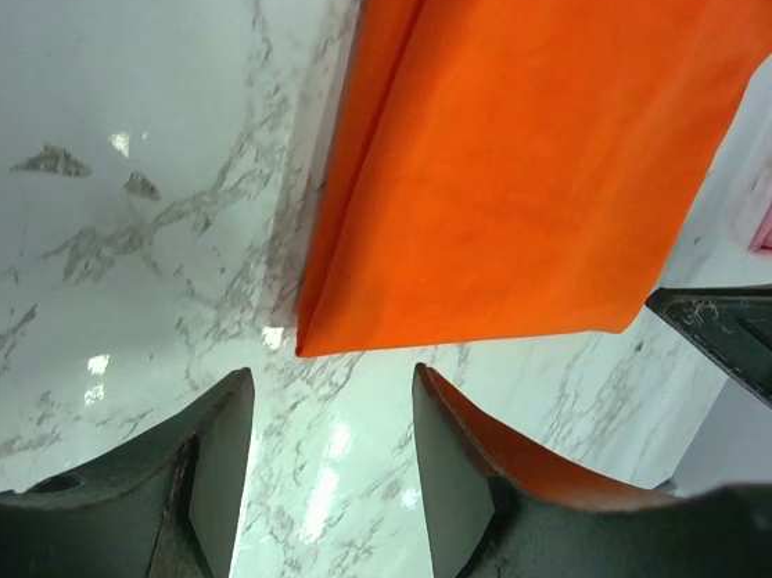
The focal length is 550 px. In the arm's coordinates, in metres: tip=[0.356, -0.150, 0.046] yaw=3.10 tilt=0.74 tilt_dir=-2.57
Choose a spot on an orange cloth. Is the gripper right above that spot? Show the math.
Orange cloth: pixel (532, 125)
Spot straight below the gripper: (265, 332)
Offset right in the picture ≈ 0.090 m
Offset up in the picture ≈ 0.058 m
Picture right, in the arm's axes = (cos(yaw), sin(yaw)) = (cos(3.10), sin(3.10)) = (-0.999, 0.042)
Picture up, in the arm's axes = (-sin(yaw), cos(yaw)) = (-0.042, -0.999)
Move = offset right · picture right + offset up · picture up = 0.090 · (-0.999, 0.042) + 0.058 · (-0.042, -0.999) = (-0.092, -0.054) m
Goal = tip + move = (0.356, -0.150) + (-0.092, -0.054) = (0.264, -0.204) m
Distance to move = √((-0.092)² + (-0.054)²) = 0.107 m
Lined up (within 0.02 m)? 0.107 ≥ 0.02, so no
